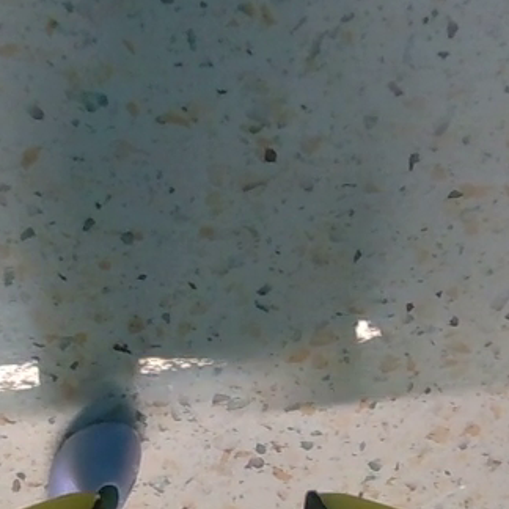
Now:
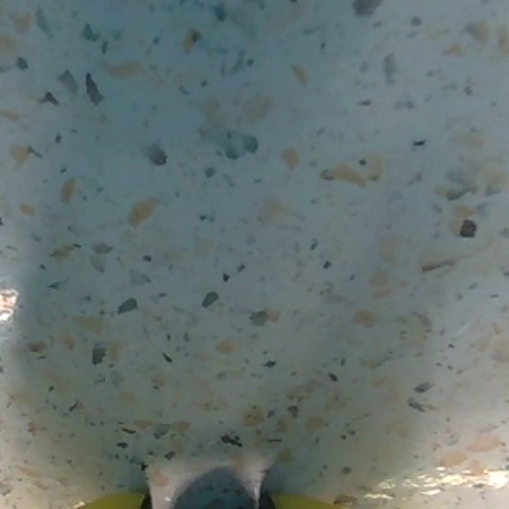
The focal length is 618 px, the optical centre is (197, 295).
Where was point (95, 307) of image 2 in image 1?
[2, 236]
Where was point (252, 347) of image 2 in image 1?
[125, 263]
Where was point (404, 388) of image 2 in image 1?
[249, 292]
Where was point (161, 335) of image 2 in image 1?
[55, 257]
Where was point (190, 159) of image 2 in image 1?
[61, 114]
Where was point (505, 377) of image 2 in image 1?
[325, 277]
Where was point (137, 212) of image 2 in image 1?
[26, 157]
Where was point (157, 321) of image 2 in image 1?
[51, 245]
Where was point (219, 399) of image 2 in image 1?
[106, 311]
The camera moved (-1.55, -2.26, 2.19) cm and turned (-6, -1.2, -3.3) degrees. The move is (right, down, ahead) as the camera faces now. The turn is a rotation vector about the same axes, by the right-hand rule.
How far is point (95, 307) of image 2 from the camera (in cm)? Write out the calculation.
Same point in image 1: (2, 236)
Lens distortion: small
Without the rotation = (2, 236) rotated by (6, 1.2, 3.3) degrees = (19, 159)
Parallax in y = 159 − 307 = -148 px
Pixels from centre = 159 − 295 = -136 px
Depth = (focal length × move down − pixels from centre × move ahead) / parallax = (618 × (-2.26) − (-136) × 2.19) / (-148) = (-1396.68 − (-297.84)) / (-148) = -1098.84 / (-148) = 7.4 cm
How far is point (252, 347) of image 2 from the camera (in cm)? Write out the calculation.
Same point in image 1: (125, 263)
Lens distortion: small
Without the rotation = (125, 263) rotated by (6, 1.2, 3.3) degrees = (141, 194)
Parallax in y = 194 − 347 = -153 px
Pixels from centre = 194 − 295 = -101 px
Depth = (focal length × move down − pixels from centre × move ahead) / parallax = (618 × (-2.26) − (-101) × 2.19) / (-153) = (-1396.68 − (-221.19)) / (-153) = -1175.49 / (-153) = 7.7 cm
